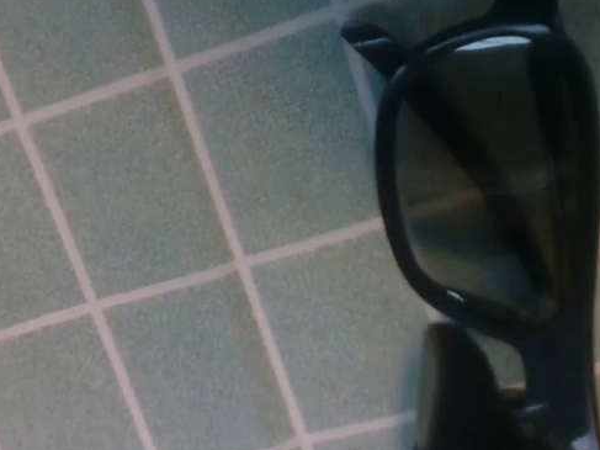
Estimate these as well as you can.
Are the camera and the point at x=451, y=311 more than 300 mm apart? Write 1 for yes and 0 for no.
0

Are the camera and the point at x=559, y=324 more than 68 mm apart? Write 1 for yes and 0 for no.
1

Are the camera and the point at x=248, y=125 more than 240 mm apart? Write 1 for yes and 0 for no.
0

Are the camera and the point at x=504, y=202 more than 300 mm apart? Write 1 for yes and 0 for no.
0

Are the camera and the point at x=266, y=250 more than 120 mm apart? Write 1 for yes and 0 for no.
1

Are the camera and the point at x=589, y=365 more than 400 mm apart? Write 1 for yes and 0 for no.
0

